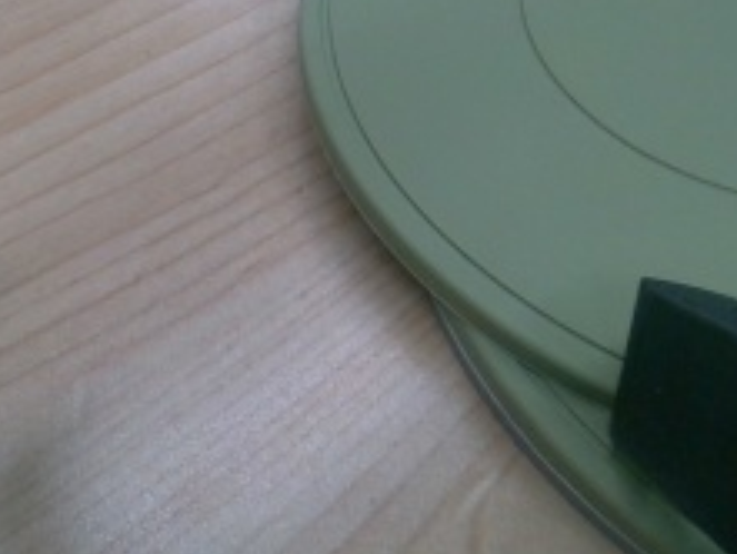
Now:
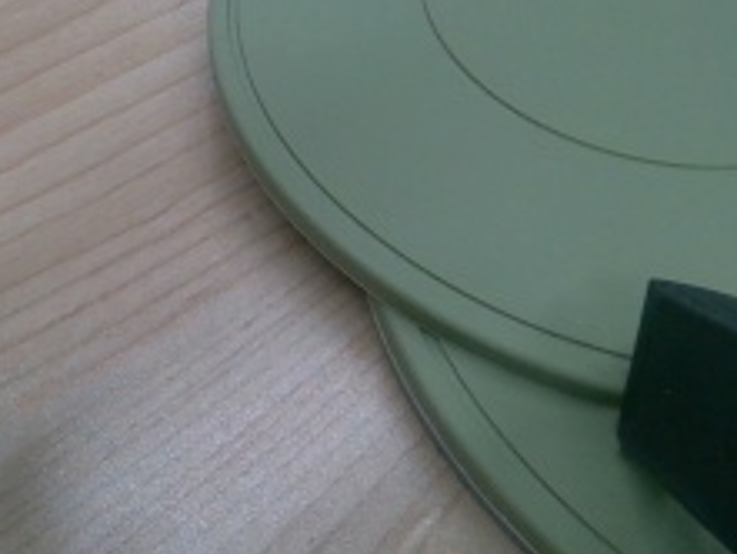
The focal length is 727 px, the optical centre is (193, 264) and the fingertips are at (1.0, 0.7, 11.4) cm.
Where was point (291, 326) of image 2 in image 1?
[346, 295]
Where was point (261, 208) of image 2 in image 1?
[316, 180]
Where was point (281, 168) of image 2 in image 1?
[346, 137]
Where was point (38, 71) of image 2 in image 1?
[87, 48]
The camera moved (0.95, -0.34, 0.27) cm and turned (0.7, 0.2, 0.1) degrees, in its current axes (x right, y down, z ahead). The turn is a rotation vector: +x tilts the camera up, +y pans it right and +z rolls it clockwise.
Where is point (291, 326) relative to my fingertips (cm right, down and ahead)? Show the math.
In image 1: (346, 295)
Lens distortion: small
With the camera's turn undone = (346, 295) rotated by (-0.7, -0.2, -0.1) degrees = (344, 304)
Parallax in x = 344 - 291 = 53 px
Pixels from centre = 344 - 193 = 151 px
Depth = (focal length * move right - pixels from centre * move ahead) / parallax = (727 * 0.95 - 151 * 0.27) / 53 = (690.65 - 40.77) / 53 = 649.88 / 53 = 12.3 cm
Right of the camera = (x - centre x) * depth / focal length = (291 - 193) * 12.3 / 727 = 1.7 cm
Down from the camera = (y - centre y) * depth / focal length = (326 - 264) * 12.3 / 727 = 1.0 cm
Offset = (right, down, depth) - fingertips = (1.7, 1.0, 12.3) - (1.0, 0.7, 11.4) = (0.7, 0.3, 0.9) cm
Between the fingers? maybe
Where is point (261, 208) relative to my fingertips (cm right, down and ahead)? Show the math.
In image 1: (316, 180)
Lens distortion: small
With the camera's turn undone = (316, 180) rotated by (-0.7, -0.2, -0.1) degrees = (313, 189)
Parallax in x = 313 - 261 = 52 px
Pixels from centre = 313 - 193 = 120 px
Depth = (focal length * move right - pixels from centre * move ahead) / parallax = (727 * 0.95 - 120 * 0.27) / 52 = (690.65 - 32.4) / 52 = 658.25 / 52 = 12.7 cm
Right of the camera = (x - centre x) * depth / focal length = (261 - 193) * 12.7 / 727 = 1.2 cm
Down from the camera = (y - centre y) * depth / focal length = (208 - 264) * 12.7 / 727 = -1.0 cm
Offset = (right, down, depth) - fingertips = (1.2, -1.0, 12.7) - (1.0, 0.7, 11.4) = (0.2, -1.7, 1.3) cm
Between the fingers? no
